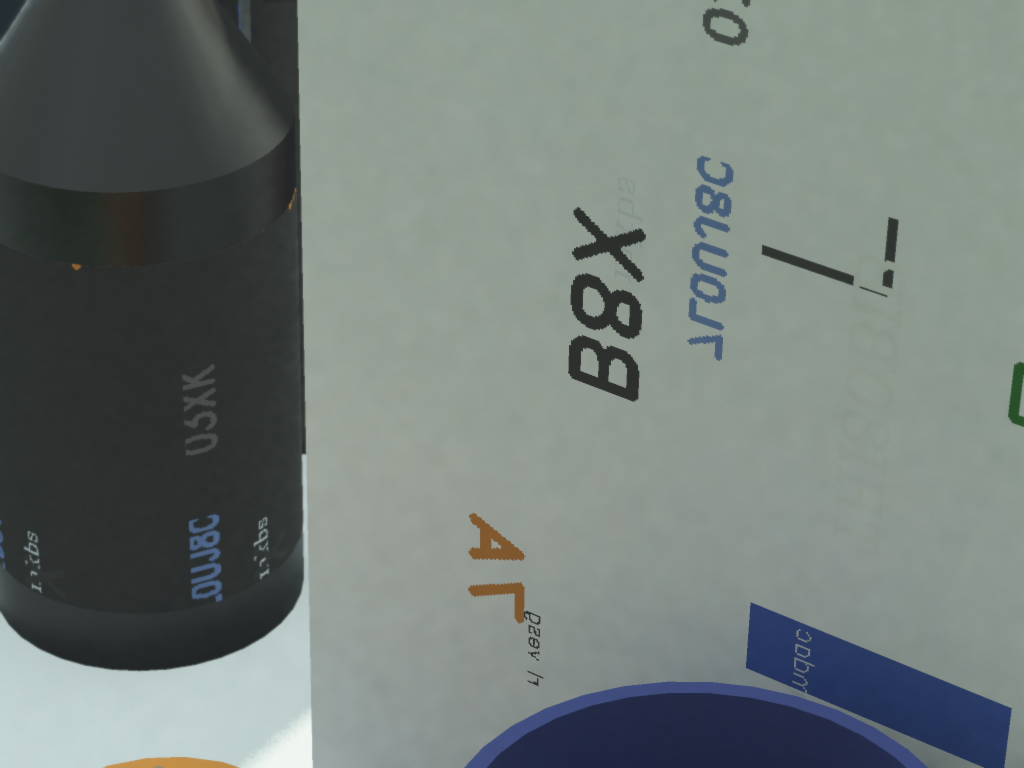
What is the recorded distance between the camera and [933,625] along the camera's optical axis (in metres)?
0.497

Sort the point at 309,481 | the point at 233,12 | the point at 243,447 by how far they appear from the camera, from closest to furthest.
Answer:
1. the point at 309,481
2. the point at 243,447
3. the point at 233,12

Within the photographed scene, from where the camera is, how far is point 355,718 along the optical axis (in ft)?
1.940

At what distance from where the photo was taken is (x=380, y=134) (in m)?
0.522

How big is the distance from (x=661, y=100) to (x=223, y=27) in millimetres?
156

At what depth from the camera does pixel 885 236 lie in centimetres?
47.0

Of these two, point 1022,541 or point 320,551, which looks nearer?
point 1022,541

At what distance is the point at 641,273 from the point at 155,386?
0.154m

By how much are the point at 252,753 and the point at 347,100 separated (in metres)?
0.169

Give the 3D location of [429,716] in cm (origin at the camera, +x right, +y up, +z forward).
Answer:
(-1.5, -6.2, 57.9)

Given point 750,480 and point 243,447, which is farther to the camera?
point 243,447

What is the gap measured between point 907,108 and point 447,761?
0.592 ft

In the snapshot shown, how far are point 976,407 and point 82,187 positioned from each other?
20.3 cm

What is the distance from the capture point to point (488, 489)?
21.40 inches

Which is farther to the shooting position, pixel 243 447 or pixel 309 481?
pixel 243 447

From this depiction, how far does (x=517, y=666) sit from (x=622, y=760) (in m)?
0.061

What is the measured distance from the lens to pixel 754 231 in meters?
0.484

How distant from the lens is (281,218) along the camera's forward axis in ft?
2.056

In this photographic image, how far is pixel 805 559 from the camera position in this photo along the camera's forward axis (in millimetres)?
507

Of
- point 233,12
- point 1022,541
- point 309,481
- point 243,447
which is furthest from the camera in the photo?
point 233,12

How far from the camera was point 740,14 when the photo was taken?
1.535 feet

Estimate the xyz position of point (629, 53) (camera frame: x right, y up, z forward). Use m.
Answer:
(0.018, 0.051, 0.484)

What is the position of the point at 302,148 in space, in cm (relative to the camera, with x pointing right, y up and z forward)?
(-3.6, 4.1, 53.4)
